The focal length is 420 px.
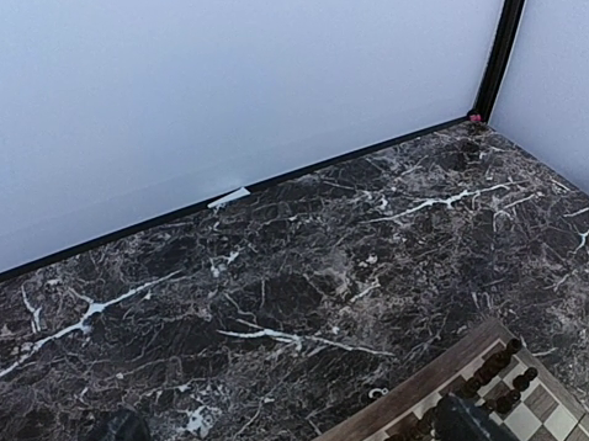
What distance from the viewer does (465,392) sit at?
326 mm

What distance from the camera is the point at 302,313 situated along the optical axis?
0.421m

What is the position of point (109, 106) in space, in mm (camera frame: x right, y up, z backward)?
(-197, 120, -409)

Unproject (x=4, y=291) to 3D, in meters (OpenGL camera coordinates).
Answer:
(-0.325, -0.082, -0.394)

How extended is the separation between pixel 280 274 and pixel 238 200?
13.3cm

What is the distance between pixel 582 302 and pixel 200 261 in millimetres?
474

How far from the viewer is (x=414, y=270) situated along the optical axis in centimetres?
47.4

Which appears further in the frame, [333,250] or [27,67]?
[333,250]

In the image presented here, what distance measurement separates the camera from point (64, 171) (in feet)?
1.376

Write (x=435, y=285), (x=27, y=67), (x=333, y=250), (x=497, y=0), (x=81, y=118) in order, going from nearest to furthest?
(x=27, y=67), (x=81, y=118), (x=435, y=285), (x=333, y=250), (x=497, y=0)

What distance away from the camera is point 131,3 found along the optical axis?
35.4 cm

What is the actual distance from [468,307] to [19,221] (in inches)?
20.44

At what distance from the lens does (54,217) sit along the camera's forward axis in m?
0.443

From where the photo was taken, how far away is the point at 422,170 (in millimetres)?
627

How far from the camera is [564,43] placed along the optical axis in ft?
2.071

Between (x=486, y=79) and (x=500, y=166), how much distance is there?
0.248 metres

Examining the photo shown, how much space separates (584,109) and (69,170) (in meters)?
0.839

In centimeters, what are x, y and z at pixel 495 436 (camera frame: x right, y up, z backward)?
(4.1, -4.4, -7.2)

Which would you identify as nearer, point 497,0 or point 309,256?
point 309,256

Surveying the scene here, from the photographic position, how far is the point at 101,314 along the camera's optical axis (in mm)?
394

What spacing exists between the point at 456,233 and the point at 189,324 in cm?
34.9

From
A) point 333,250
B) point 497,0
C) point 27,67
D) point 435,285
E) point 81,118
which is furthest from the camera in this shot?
point 497,0

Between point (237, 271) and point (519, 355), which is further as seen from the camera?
point (237, 271)
